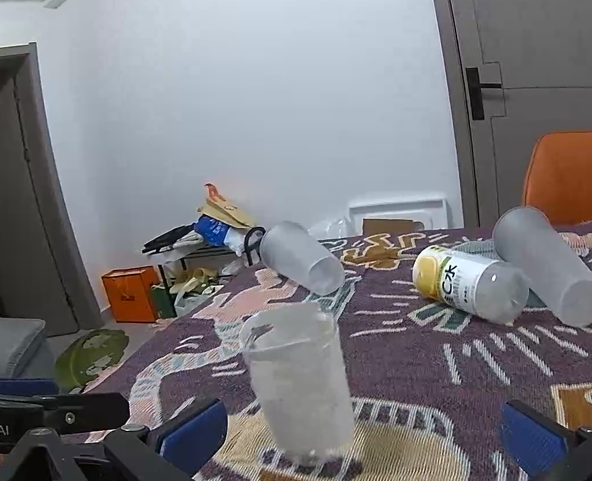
Which one's nearer, the spot at pixel (141, 14) or the spot at pixel (302, 3)?
Answer:
The spot at pixel (302, 3).
Assess if the spot at pixel (159, 402) is at a larger distance from the camera than the spot at pixel (314, 472). Write 1 for yes and 0 for no.
Answer:
1
How far back from the lens is the spot at pixel (140, 170) (metres)? Roughly is fine.
Answer:
2.4 metres.
Camera-wise, the spot at pixel (405, 282) or the spot at pixel (147, 275), which is closer?
Answer:
The spot at pixel (405, 282).
How far is the spot at pixel (140, 170) from the spot at pixel (147, 275) (metres)? Roughly is fine.
Answer:
0.6 metres.
Now find how far the spot at pixel (141, 14) is from the spot at pixel (405, 282). In metres, please. Roughly is fine.
Answer:
2.4 metres.
